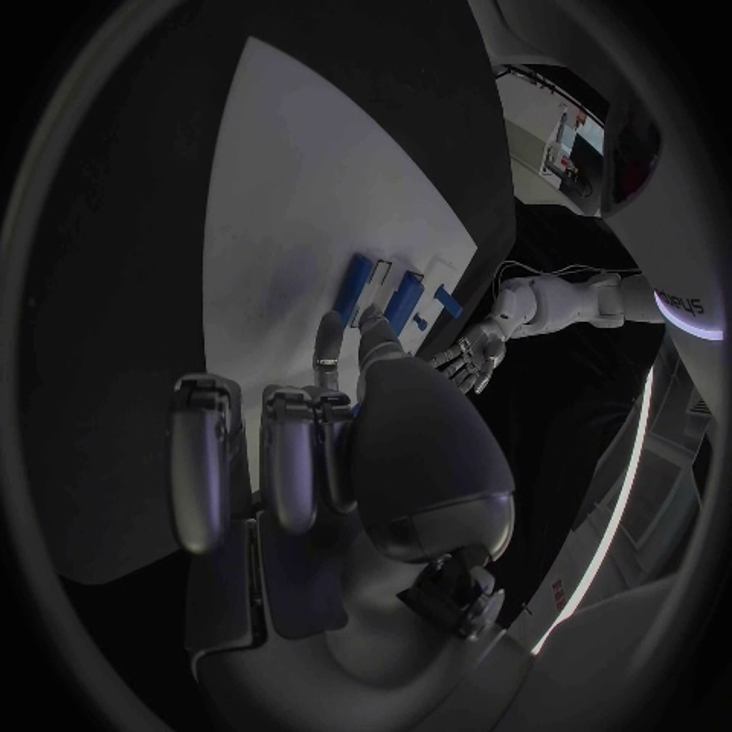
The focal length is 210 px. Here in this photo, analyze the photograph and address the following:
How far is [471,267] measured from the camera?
36.8 centimetres

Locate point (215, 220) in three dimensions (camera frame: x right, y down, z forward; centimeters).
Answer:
(-6.6, -5.3, 7.0)

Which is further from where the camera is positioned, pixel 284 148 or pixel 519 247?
pixel 519 247

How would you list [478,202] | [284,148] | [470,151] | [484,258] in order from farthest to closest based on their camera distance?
[484,258]
[478,202]
[470,151]
[284,148]

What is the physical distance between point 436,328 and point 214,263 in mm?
442

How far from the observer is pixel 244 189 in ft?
0.235

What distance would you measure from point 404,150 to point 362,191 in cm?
4.3

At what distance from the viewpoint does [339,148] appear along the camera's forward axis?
3.42 inches

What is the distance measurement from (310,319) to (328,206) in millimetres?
71

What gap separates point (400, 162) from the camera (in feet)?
0.381

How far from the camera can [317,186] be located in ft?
0.311

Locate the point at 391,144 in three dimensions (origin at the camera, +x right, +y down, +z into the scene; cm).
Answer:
(2.0, -11.5, 10.2)

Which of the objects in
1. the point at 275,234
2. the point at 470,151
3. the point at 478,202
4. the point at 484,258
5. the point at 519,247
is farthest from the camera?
the point at 519,247

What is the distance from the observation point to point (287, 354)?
161mm

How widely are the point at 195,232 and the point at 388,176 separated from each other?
0.121m

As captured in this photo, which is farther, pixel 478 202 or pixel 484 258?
pixel 484 258

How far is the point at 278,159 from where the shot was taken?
7.3 cm

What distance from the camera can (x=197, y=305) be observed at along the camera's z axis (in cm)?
8.8

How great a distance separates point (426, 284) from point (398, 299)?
8.4 cm

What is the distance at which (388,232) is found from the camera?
0.153 meters

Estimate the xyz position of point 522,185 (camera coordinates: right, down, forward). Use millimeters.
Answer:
(1137, -1016, 959)

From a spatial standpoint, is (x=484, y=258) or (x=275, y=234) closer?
(x=275, y=234)

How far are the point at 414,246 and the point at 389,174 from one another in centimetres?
7.9
